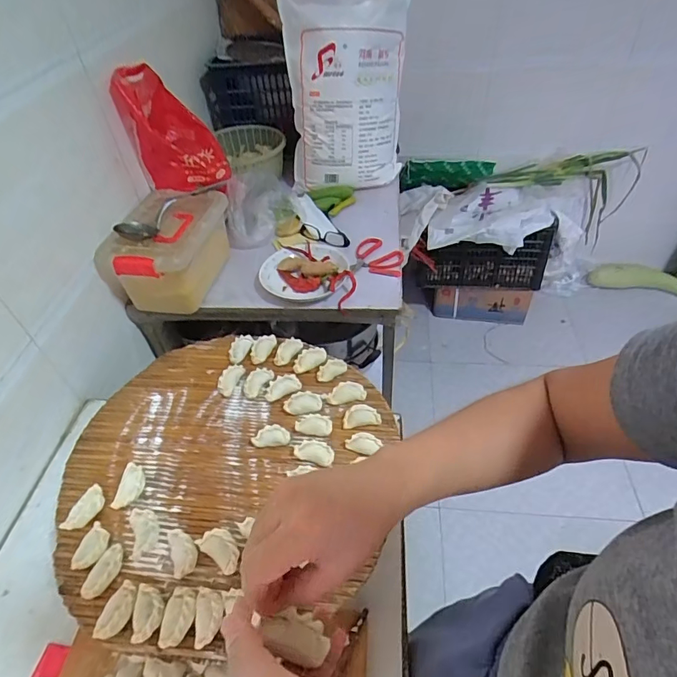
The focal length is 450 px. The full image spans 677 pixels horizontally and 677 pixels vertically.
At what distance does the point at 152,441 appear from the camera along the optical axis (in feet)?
2.158

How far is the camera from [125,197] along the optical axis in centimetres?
98.4

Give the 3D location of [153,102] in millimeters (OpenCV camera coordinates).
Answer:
(-448, -574, 1091)

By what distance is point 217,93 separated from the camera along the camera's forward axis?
1457 mm

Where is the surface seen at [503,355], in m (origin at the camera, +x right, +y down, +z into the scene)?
(0.662, 0.066, 1.800)

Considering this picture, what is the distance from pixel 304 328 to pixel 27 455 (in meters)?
0.622

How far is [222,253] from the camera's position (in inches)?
40.93

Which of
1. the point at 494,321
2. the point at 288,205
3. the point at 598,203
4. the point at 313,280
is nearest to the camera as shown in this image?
the point at 313,280

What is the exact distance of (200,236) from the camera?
3.139ft

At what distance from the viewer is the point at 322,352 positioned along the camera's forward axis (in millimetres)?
732

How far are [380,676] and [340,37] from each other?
130.4 centimetres

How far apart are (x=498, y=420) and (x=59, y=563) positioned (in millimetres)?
544

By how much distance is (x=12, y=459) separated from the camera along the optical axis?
710 millimetres

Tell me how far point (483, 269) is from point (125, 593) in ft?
5.231

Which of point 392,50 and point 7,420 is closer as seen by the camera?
point 7,420

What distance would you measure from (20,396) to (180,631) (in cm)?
47.9

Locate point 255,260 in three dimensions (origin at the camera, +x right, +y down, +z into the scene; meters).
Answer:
(-0.206, -0.192, 1.111)

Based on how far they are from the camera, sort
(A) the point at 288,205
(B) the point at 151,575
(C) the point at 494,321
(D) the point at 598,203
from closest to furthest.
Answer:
(B) the point at 151,575 < (A) the point at 288,205 < (D) the point at 598,203 < (C) the point at 494,321

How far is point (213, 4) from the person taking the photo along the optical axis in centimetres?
153.3

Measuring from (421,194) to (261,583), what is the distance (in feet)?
5.359

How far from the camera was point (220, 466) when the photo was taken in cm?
62.6

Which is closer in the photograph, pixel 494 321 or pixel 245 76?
pixel 245 76

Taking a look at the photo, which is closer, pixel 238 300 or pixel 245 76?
pixel 238 300
